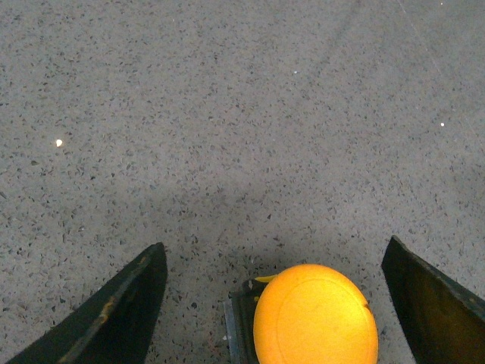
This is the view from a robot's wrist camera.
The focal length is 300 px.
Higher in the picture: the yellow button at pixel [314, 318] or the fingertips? the fingertips
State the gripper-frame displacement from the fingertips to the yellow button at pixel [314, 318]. 9 mm to the right; 5 mm down; 26 mm back
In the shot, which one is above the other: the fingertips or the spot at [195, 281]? the fingertips
